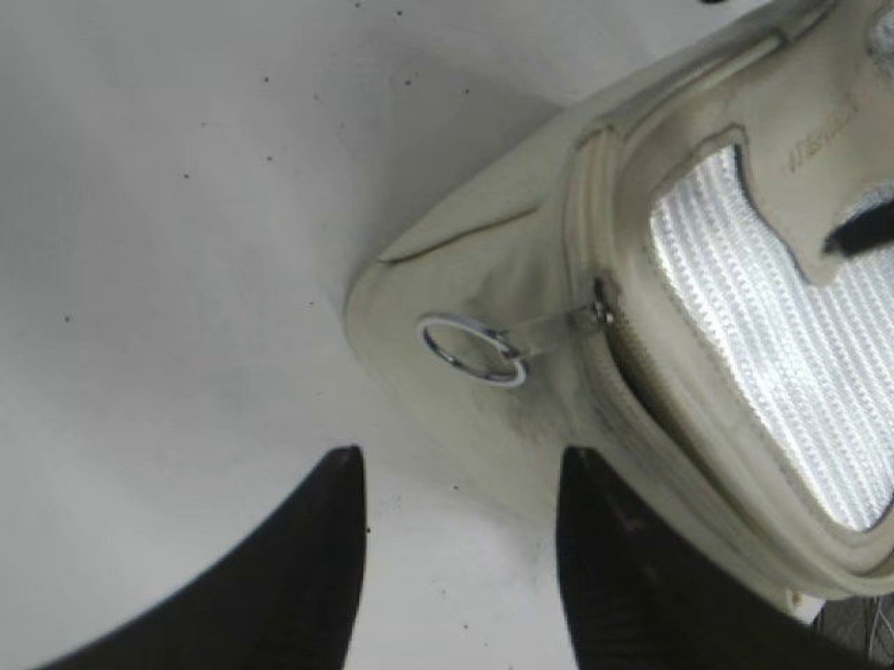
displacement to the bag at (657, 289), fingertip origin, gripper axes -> 1.8 inches to the right; 0.8 inches up; 2.0 inches forward.
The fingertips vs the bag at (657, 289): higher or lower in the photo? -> Lower.
